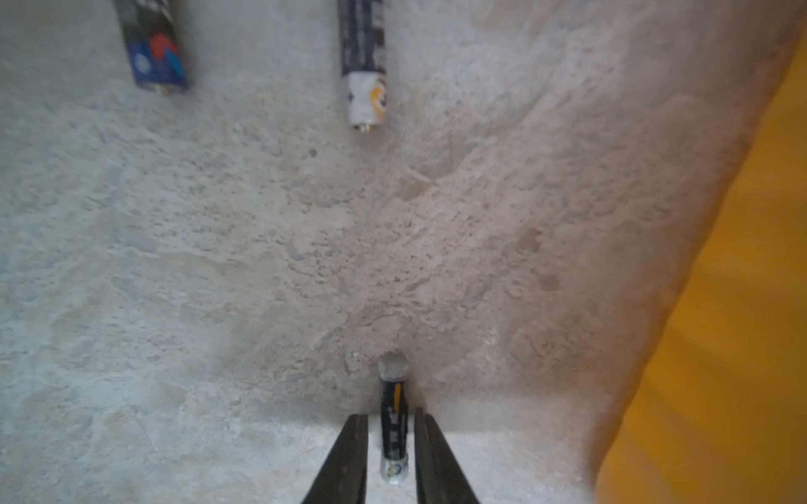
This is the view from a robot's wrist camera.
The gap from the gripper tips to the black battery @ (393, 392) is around 1.7 centimeters.
